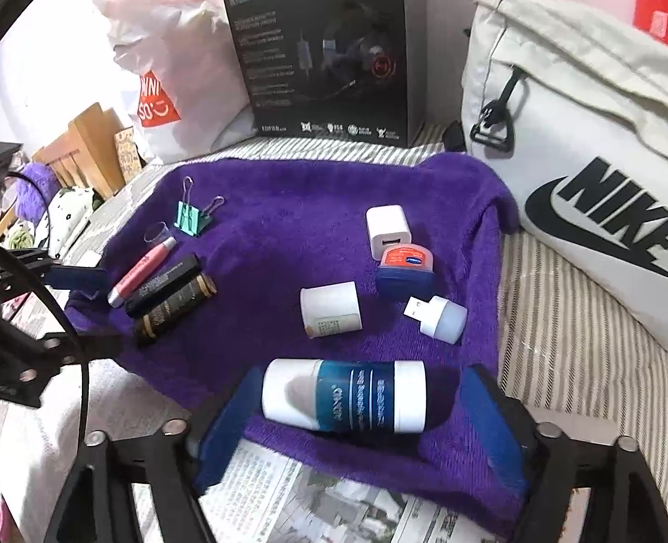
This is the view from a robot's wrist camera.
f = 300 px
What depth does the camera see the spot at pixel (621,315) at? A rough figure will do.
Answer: 15 cm, roughly.
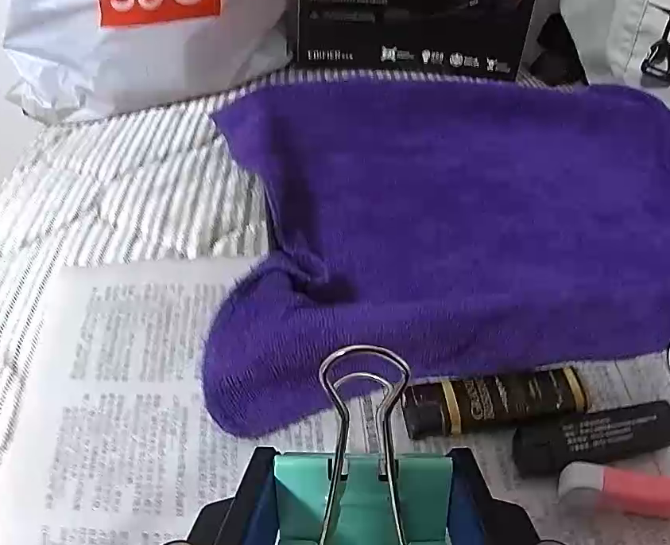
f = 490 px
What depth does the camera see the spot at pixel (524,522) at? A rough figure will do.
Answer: 8 cm, roughly.
